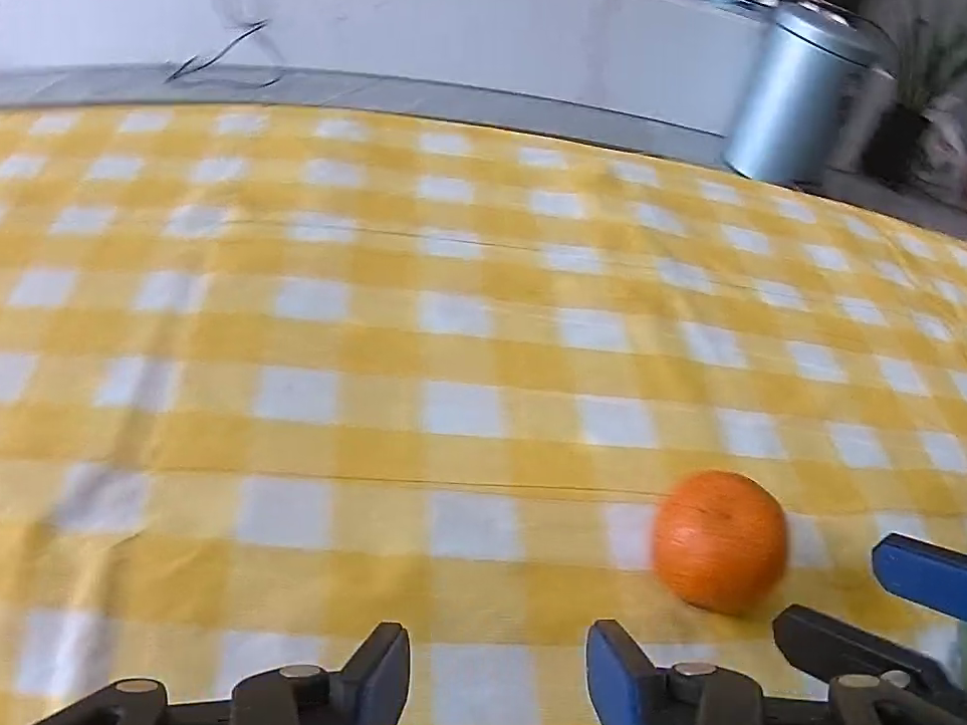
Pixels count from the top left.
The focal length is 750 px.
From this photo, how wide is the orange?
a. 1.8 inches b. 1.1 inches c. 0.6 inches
a. 1.8 inches
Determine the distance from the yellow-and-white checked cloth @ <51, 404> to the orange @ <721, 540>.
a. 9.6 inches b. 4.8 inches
a. 9.6 inches
